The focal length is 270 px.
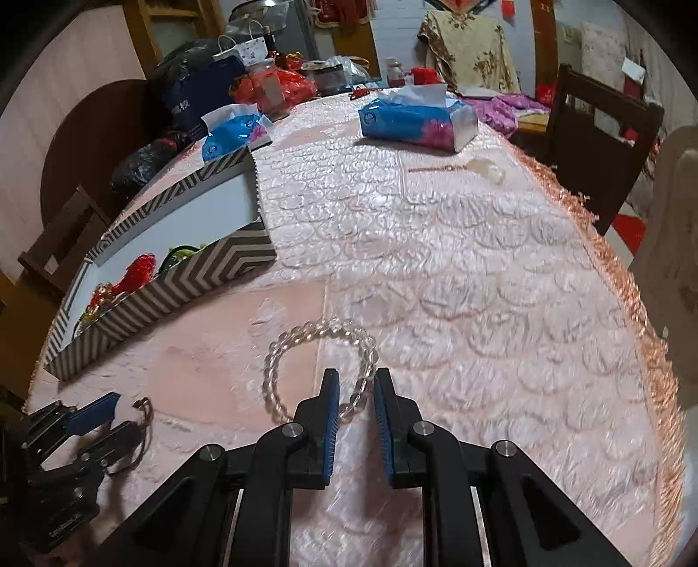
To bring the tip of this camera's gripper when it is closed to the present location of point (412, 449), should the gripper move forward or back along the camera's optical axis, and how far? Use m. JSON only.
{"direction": "back", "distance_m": 0.058}

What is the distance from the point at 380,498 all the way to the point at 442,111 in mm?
345

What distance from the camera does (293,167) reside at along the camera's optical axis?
298 mm

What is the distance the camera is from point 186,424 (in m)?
0.130

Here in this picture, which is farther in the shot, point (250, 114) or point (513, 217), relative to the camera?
point (250, 114)

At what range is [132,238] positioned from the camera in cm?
30.1

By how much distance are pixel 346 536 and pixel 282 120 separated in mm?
695

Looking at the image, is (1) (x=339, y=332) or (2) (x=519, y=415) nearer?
(2) (x=519, y=415)

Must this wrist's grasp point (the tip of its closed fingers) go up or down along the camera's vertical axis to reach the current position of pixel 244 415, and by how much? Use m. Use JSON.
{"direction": "down", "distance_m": 0.020}

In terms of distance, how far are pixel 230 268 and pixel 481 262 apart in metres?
0.174

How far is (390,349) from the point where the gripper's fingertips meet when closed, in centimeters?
2.6

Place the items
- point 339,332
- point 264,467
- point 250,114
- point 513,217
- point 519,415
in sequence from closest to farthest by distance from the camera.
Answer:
point 264,467 < point 519,415 < point 339,332 < point 513,217 < point 250,114

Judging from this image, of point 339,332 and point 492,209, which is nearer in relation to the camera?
point 339,332

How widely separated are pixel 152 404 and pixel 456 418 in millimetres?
189

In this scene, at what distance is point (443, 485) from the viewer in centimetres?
5.3

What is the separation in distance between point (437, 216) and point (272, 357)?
156mm

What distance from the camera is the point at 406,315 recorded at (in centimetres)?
14.7

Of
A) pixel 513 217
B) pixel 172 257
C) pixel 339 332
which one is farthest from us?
pixel 172 257

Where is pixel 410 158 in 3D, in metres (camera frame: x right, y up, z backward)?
(0.066, 0.167, -0.259)

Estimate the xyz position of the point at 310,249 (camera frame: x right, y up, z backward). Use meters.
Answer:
(-0.030, 0.045, -0.194)

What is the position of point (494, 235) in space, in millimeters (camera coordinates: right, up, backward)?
(103, 54, -170)

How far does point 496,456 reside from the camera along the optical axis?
6.0 centimetres

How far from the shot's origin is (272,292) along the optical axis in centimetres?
17.7

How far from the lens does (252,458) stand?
65 millimetres

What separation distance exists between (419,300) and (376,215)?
0.295 ft

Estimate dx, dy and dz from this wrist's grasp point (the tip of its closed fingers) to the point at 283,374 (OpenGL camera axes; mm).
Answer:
(-38, 1, -11)

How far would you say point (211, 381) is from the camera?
5.68 inches
